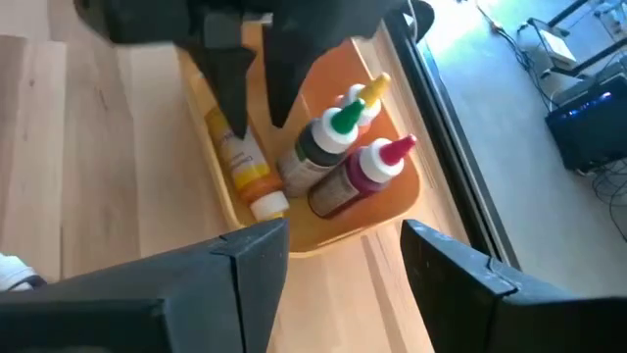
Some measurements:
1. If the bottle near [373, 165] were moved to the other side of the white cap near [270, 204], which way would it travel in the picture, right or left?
Left.
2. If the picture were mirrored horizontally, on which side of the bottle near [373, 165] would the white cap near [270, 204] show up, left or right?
Right.
